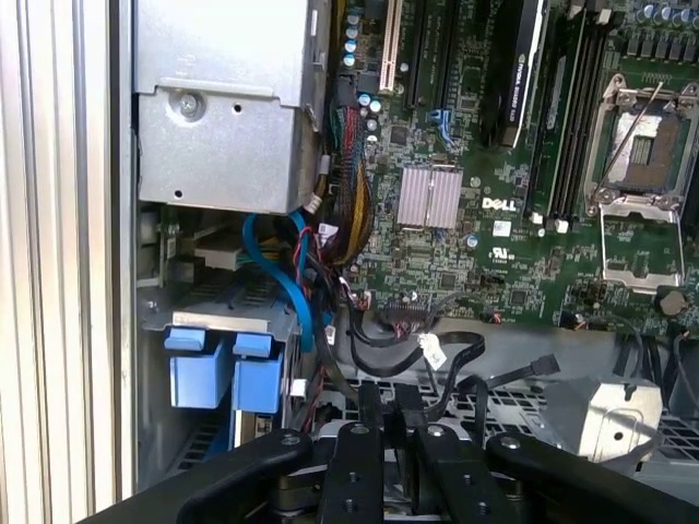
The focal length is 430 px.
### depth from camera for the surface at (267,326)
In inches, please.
Approx. 7.9 inches

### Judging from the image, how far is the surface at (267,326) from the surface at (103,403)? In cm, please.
Approx. 8.0 centimeters

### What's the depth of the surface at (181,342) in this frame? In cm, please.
Approx. 19.6 centimeters

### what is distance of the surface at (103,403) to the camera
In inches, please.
Approx. 7.6 inches

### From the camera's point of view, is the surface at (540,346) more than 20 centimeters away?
Yes

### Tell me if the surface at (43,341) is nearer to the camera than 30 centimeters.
Yes

